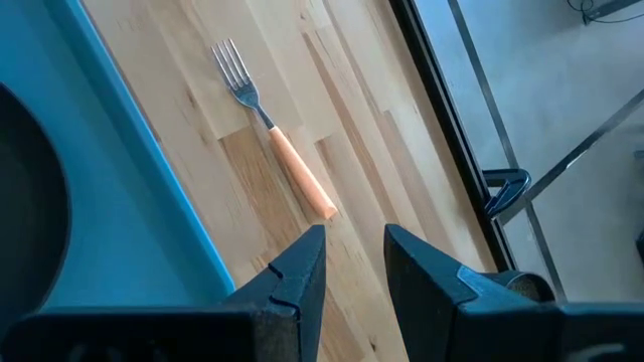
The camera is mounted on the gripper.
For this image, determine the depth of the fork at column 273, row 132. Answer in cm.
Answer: About 33.5 cm.
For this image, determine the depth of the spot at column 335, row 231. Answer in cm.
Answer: About 36.6 cm.
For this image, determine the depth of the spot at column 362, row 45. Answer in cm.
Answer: About 39.7 cm.
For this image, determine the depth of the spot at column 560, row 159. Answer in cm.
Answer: About 208.9 cm.
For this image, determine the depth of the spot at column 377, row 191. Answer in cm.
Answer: About 39.6 cm.
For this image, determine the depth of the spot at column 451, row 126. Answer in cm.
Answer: About 43.9 cm.
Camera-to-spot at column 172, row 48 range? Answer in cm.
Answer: About 29.9 cm.
